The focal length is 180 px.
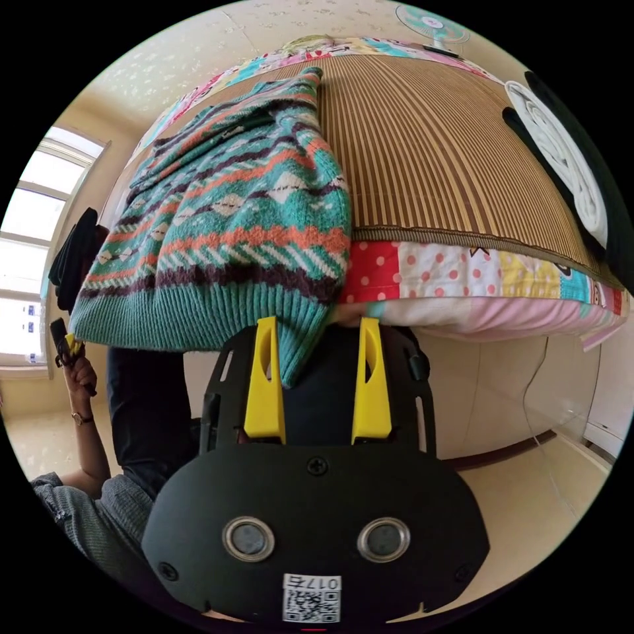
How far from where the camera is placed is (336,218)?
0.453 ft

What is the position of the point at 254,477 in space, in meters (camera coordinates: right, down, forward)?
(-0.018, 0.044, 0.040)

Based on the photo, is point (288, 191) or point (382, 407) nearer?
point (382, 407)

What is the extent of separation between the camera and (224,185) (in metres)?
0.177

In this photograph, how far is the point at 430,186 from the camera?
14.5 centimetres

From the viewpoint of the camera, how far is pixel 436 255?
0.484 feet

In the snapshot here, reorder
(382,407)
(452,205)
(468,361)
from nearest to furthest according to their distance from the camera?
(382,407) < (452,205) < (468,361)

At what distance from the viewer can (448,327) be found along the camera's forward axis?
177mm

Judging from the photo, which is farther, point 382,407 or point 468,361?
point 468,361

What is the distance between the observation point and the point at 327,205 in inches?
5.52

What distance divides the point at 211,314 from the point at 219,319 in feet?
0.039

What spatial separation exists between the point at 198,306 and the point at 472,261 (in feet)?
0.974

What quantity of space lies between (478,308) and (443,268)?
57mm

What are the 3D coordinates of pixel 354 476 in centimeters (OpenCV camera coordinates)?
(1.1, 4.3, 4.1)

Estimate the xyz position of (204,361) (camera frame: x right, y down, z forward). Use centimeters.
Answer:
(-69.7, 24.0, 101.0)

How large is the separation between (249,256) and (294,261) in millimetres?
49

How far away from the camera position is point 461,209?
0.450ft

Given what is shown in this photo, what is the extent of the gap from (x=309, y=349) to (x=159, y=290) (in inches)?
8.30

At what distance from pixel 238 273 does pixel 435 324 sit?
8.35 inches

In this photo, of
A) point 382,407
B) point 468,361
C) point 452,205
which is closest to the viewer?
point 382,407

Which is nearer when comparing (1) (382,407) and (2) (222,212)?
(1) (382,407)

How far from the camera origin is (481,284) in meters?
0.138

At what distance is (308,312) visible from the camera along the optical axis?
167mm
